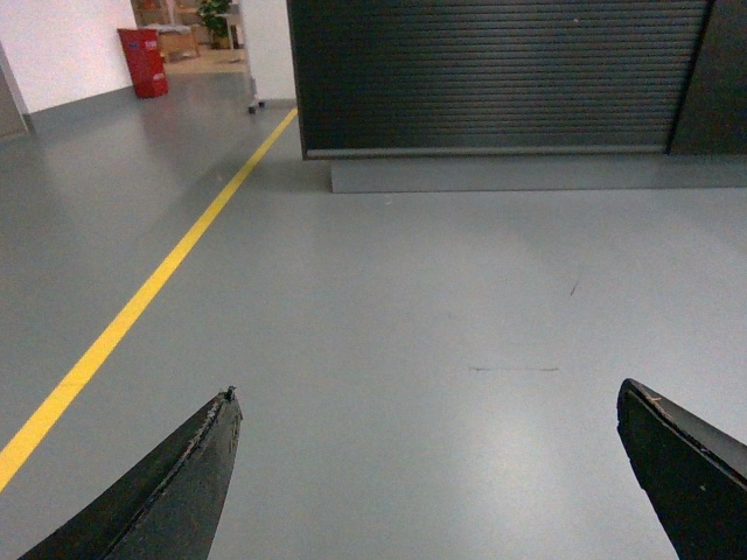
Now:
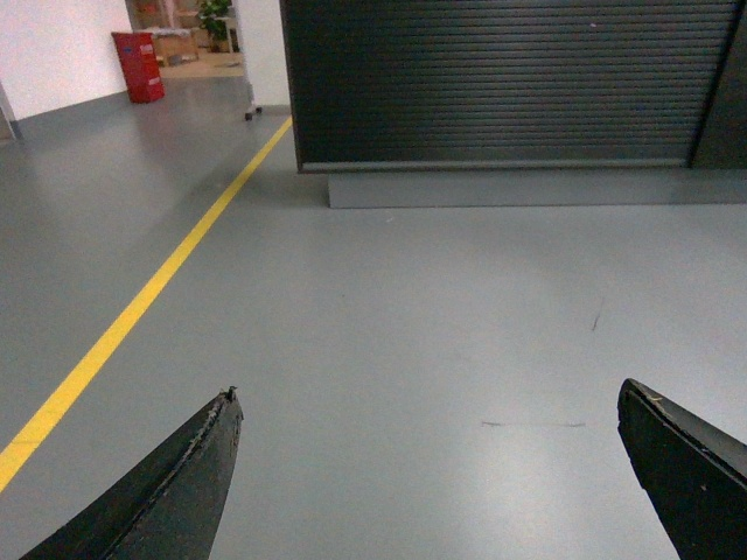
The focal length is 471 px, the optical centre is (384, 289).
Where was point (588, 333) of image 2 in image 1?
[570, 299]
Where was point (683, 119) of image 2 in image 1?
[660, 108]
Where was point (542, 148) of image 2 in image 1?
[531, 136]
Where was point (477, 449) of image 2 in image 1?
[468, 392]
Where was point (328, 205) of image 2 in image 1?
[330, 190]
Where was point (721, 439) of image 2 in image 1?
on the gripper
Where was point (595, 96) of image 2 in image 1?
[580, 86]
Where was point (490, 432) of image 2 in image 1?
[480, 378]
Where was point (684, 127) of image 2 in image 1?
[662, 116]
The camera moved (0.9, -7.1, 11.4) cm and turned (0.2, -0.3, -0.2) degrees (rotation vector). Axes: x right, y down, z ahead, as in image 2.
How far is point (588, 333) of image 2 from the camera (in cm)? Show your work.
Match in image 1: (570, 299)
Lens distortion: small
Without the rotation = (570, 299) rotated by (-0.2, 0.3, 0.2) degrees = (573, 301)
Parallax in y = 301 - 333 = -32 px
Pixels from centre = 301 - 289 = 12 px
Depth = (focal length · move down - pixels from centre · move ahead) / parallax = (471 · (-7.1) - 12 · 11.4) / (-32) = (-3344.1 - 136.8) / (-32) = -3480.9 / (-32) = 108.8 cm
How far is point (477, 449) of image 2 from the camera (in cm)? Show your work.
Match in image 1: (468, 392)
Lens distortion: small
Without the rotation = (468, 392) rotated by (-0.2, 0.3, 0.2) degrees = (470, 394)
Parallax in y = 394 - 449 = -55 px
Pixels from centre = 394 - 289 = 105 px
Depth = (focal length · move down - pixels from centre · move ahead) / parallax = (471 · (-7.1) - 105 · 11.4) / (-55) = (-3344.1 - 1197) / (-55) = -4541.1 / (-55) = 82.6 cm
